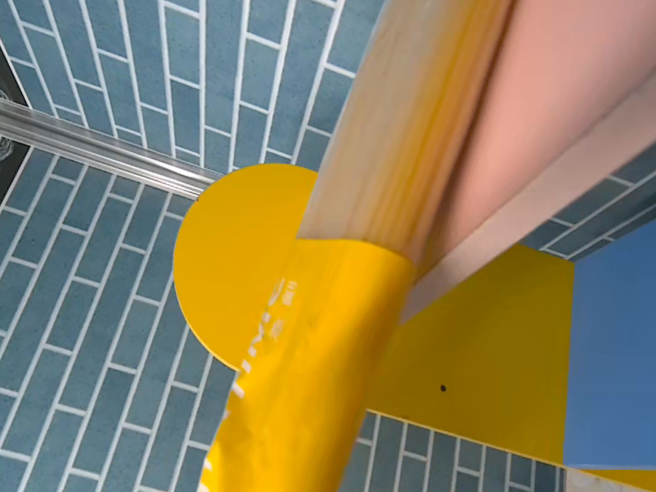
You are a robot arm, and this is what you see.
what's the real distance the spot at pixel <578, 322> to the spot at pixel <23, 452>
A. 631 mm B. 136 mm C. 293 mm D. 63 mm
A.

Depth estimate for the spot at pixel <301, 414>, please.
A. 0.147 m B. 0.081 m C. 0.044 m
A.

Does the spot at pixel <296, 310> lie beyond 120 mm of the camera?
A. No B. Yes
B.

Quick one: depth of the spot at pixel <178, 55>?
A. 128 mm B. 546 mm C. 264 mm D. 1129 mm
B.

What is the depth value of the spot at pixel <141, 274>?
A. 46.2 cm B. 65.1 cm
B.

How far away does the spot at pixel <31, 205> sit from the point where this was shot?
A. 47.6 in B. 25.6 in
B.

